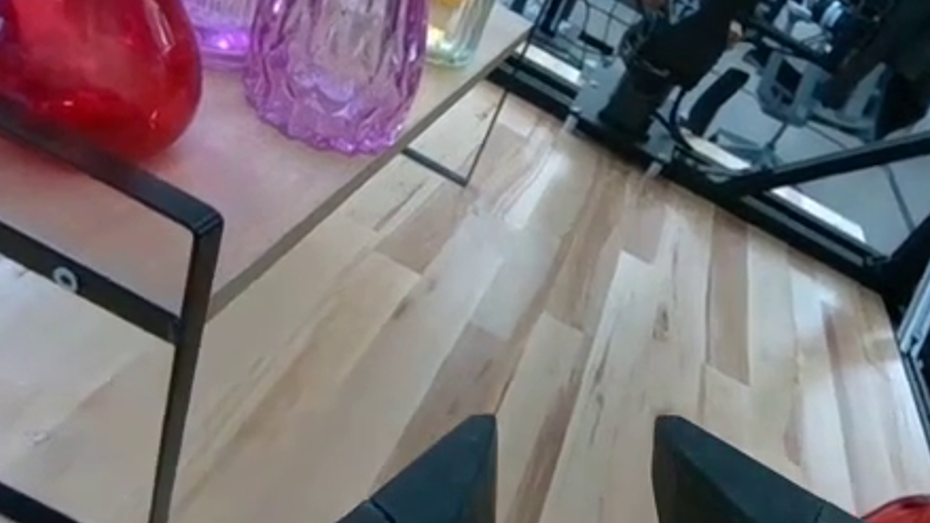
[request] If the image is split into two equal columns numbered 0 and 1 from the left, which holds the red vase @ 66,32, column 0 or column 1?
[reply] column 0
[request] Which gripper side, left or right, should face away from the pink ribbed vase @ 340,22 for a sideways push, as the camera sees it?
[reply] right
[request] Reading the image from left to right, which do you come to first, the red vase @ 66,32 or the pink ribbed vase @ 340,22?
[reply] the red vase
